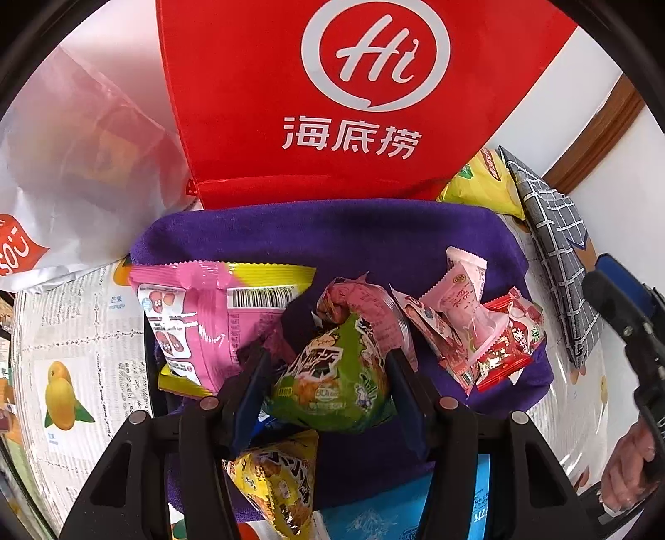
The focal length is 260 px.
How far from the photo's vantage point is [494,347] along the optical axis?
173mm

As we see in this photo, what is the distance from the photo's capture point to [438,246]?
22.7 cm

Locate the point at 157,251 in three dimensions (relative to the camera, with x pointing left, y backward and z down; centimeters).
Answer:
(11.9, -14.9, -2.6)

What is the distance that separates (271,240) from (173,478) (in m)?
0.185

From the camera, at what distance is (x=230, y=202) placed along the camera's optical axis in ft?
0.605

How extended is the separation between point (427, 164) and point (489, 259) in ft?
0.414

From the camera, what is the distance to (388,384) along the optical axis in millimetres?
103

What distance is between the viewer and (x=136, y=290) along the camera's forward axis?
0.349 feet

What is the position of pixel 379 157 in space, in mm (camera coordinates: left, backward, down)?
(-38, -166, -96)

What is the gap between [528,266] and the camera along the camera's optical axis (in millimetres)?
239

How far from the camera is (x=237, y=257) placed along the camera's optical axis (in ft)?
0.621

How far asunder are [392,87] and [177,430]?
0.192 m

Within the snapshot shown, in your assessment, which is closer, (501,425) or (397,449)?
(501,425)

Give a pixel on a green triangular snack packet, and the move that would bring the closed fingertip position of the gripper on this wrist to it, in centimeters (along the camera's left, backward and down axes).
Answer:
(333, 386), offset (-0.2, 4.2, 0.1)

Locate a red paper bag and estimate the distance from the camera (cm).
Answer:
[291,124], 13.2 cm

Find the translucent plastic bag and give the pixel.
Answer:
(79, 174)

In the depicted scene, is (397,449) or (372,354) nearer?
(372,354)

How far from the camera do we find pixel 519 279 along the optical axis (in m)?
0.216

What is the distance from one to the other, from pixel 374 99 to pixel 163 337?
0.176 metres

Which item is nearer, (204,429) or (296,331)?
(204,429)
